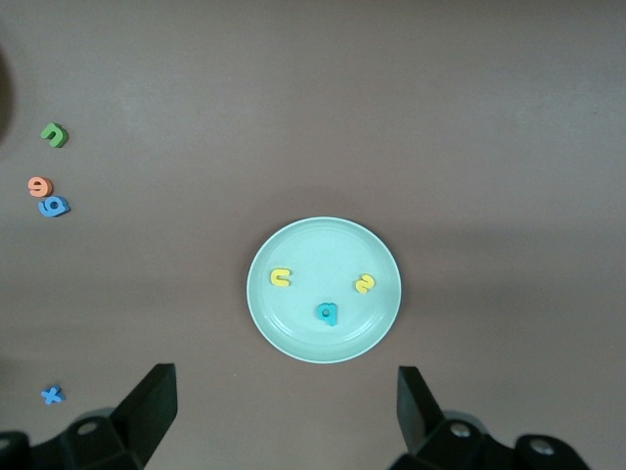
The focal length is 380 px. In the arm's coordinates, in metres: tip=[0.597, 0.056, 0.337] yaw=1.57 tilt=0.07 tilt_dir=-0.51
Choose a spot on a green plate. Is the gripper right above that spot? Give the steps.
Green plate: at (323, 245)
Where the gripper would land: (312, 238)
Offset right in the image ~ 0.013 m
Offset up in the image ~ -0.009 m
Image right, in the arm's axes = (cos(yaw), sin(yaw)) = (cos(1.57), sin(1.57)) = (0.001, 1.000)
Image up, in the arm's axes = (-sin(yaw), cos(yaw)) = (-1.000, 0.001)
Move = offset right * image right + offset up * image up = 0.013 * (0.001, 1.000) + (-0.009) * (-1.000, 0.001) = (0.009, 0.013) m
Goal = tip + move = (0.597, 0.056) + (0.009, 0.013) = (0.606, 0.069) m
Distance to move = sqrt(0.009**2 + 0.013**2) = 0.016 m
Lined up (within 0.02 m)? 0.016 < 0.02, so yes
